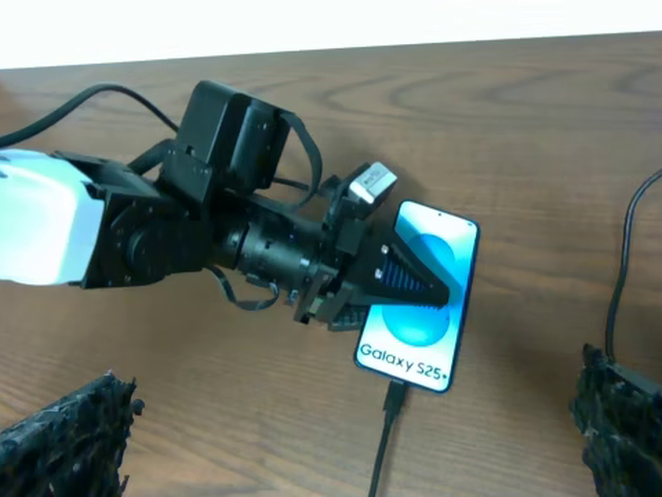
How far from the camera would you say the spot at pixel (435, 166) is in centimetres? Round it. Close to 46 centimetres.
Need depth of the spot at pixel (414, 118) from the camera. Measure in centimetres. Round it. 50 centimetres from the camera.
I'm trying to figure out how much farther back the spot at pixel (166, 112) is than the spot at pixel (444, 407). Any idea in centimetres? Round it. The spot at pixel (166, 112) is farther by 29 centimetres.
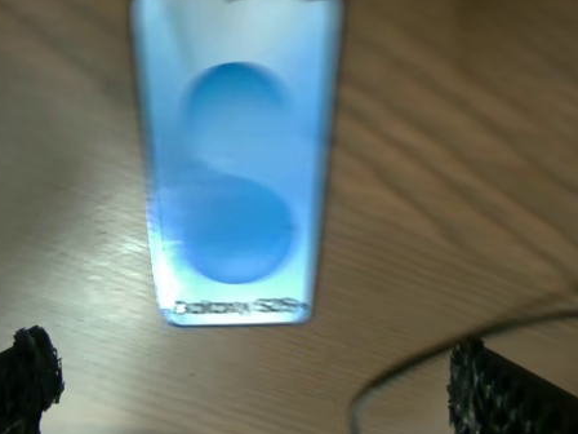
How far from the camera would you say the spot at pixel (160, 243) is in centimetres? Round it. Close to 19 centimetres.
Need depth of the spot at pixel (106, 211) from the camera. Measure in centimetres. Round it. 18 centimetres from the camera.
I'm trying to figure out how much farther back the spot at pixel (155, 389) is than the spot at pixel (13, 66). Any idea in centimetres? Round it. The spot at pixel (155, 389) is farther by 9 centimetres.
